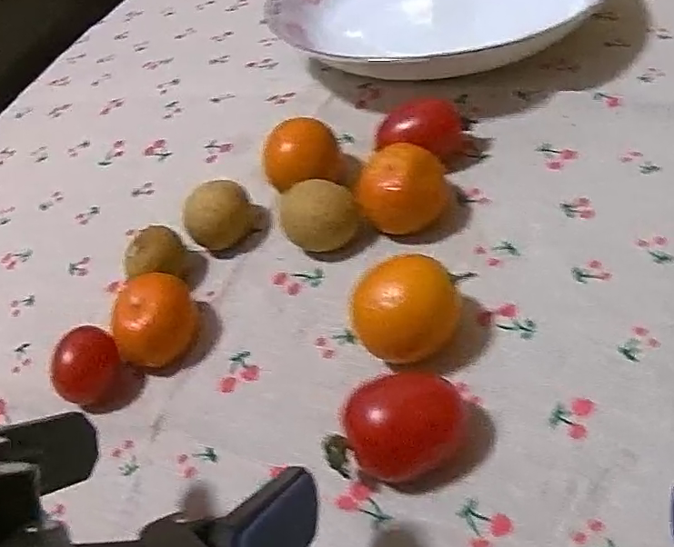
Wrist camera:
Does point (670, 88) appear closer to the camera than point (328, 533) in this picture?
No.
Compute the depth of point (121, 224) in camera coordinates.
31.3 cm.
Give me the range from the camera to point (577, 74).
30.0 cm.
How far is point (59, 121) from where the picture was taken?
39.6 cm.
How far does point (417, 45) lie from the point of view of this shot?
33.9 cm.
